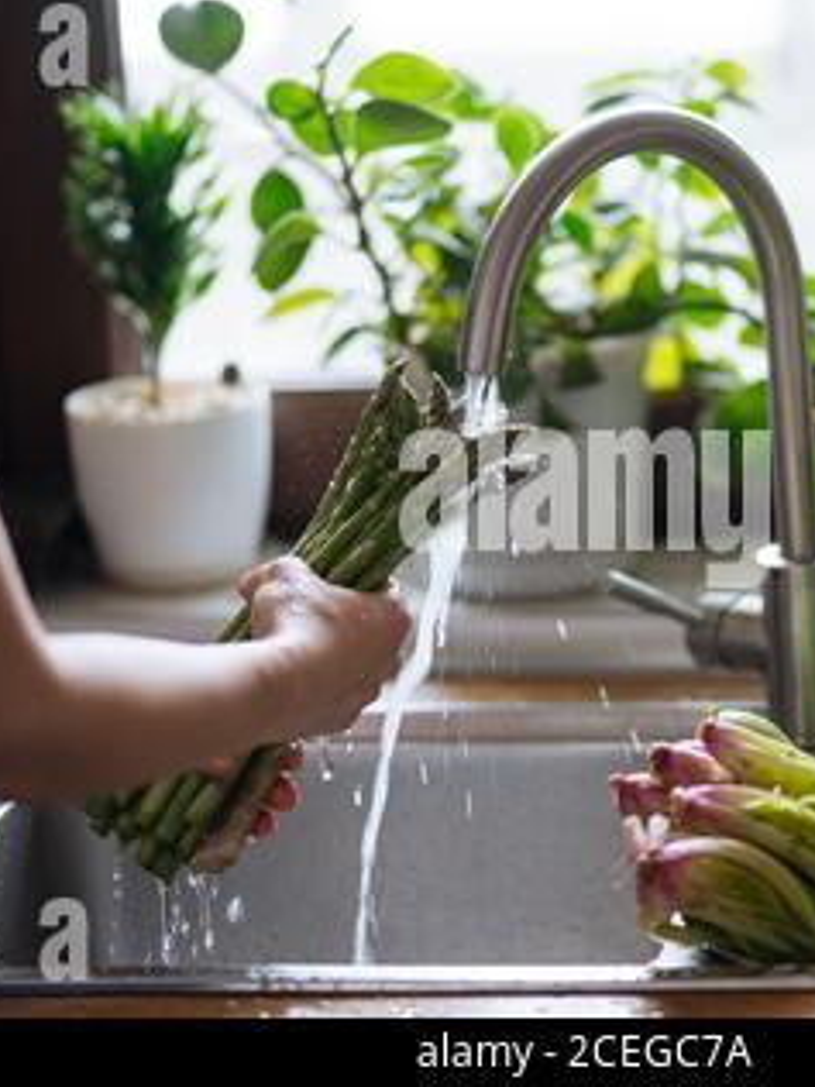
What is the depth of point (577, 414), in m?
1.720
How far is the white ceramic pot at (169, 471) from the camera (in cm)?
169.3
